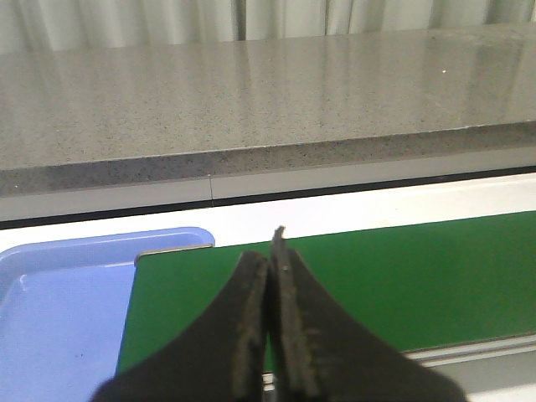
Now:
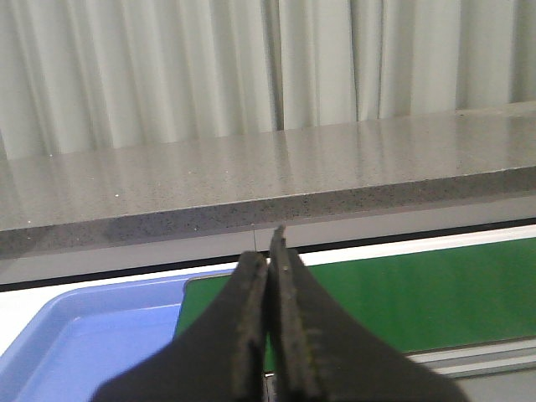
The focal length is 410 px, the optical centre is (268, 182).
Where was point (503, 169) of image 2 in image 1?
[467, 126]
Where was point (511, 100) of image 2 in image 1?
[484, 20]
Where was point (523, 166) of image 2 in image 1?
[486, 124]
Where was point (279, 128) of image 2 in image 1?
[240, 37]
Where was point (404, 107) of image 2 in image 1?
[377, 21]
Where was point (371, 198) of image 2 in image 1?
[332, 151]
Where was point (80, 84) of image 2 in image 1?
out of view
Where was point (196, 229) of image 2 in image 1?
[148, 179]
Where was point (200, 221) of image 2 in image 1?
[152, 171]
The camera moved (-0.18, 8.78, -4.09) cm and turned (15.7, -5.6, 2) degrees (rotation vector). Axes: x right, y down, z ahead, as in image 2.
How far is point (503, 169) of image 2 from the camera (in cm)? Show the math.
In image 1: (467, 126)
Lens distortion: small
Corrected for the turn = (467, 126) rotated by (-15.7, 5.6, -2) degrees = (519, 231)
Shift in y = 231 - 169 = 62 px
Pixels from centre = 231 - 182 = 49 px
Depth = (focal length · move down - pixels from centre · move ahead) / shift = (410 · 8.78 - 49 · (-4.09)) / 62 = (3599.8 - (-200.41)) / 62 = 3800.21 / 62 = 61.3 cm
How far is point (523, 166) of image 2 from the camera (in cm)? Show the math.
In image 1: (486, 124)
Lens distortion: small
Corrected for the turn = (486, 124) rotated by (-15.7, 5.6, -2) degrees = (539, 228)
Shift in y = 228 - 166 = 62 px
Pixels from centre = 228 - 182 = 46 px
Depth = (focal length · move down - pixels from centre · move ahead) / shift = (410 · 8.78 - 46 · (-4.09)) / 62 = (3599.8 - (-188.14)) / 62 = 3787.94 / 62 = 61.1 cm
